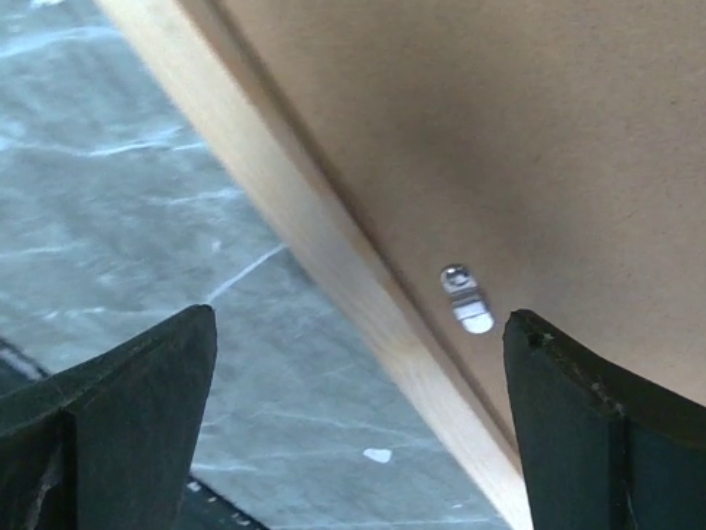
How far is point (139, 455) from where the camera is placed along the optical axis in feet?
0.35

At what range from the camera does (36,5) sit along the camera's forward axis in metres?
0.14

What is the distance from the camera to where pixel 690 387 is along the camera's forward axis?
0.17 m

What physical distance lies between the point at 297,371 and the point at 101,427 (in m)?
0.12

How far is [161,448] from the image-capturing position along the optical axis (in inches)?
4.53

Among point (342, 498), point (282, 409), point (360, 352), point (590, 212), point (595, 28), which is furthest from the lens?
point (342, 498)

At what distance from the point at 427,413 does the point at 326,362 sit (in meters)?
0.04

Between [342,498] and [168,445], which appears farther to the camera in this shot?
[342,498]

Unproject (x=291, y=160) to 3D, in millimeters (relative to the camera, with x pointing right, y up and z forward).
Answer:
(-13, 22, 134)

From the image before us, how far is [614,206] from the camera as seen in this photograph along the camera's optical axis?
0.14 metres

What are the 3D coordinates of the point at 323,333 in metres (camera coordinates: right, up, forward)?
(-0.009, -0.021, 0.193)

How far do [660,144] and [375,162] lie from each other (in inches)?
2.44

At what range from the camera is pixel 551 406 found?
0.10 m

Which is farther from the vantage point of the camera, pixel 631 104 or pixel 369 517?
pixel 369 517

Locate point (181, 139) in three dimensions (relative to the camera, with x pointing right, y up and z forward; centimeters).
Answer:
(-4.2, 3.1, 15.4)

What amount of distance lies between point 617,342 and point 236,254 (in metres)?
0.11

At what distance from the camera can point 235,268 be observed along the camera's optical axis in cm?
17.9

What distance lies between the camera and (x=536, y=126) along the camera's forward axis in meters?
0.13

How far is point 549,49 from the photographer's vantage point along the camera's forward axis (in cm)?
12.1

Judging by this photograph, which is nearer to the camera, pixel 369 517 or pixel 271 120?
pixel 271 120

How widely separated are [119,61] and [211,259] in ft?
0.19

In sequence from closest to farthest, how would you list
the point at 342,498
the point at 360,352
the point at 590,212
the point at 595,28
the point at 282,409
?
the point at 595,28
the point at 590,212
the point at 360,352
the point at 282,409
the point at 342,498

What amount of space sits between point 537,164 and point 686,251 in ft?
0.15
